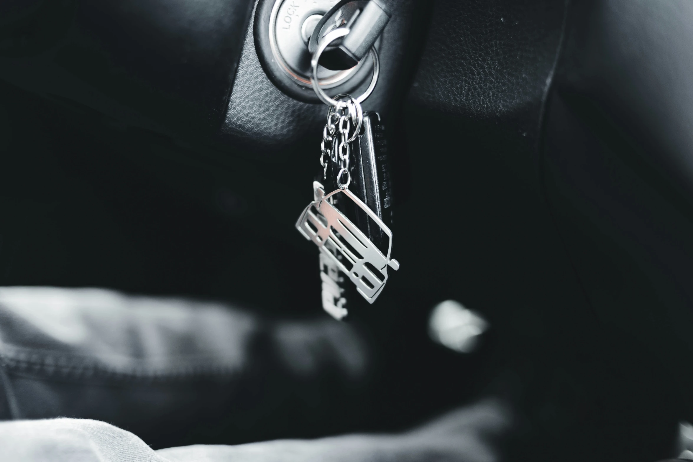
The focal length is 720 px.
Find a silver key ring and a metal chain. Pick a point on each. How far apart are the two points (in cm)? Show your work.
Silver key ring: pixel (317, 58), depth ≈ 26.7 cm
Metal chain: pixel (341, 136), depth ≈ 28.5 cm
Gap across the image ≈ 2.8 cm
Depth gap = 28.5 − 26.7 = 1.8 cm
Straight-line distance = √(gap across the image² + depth gap²) = √(2.8² + 1.8²) = 3.3 cm
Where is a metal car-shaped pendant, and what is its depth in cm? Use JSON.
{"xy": [347, 241], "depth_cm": 29.4}
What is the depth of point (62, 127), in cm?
37.3
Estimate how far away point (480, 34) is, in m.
0.26
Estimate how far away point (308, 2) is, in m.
0.28
